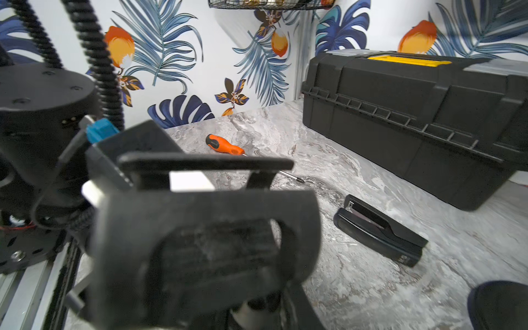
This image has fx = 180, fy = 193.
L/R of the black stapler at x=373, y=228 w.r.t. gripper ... right
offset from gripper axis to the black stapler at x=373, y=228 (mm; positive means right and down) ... [155, 97]
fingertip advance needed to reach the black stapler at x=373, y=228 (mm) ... 122
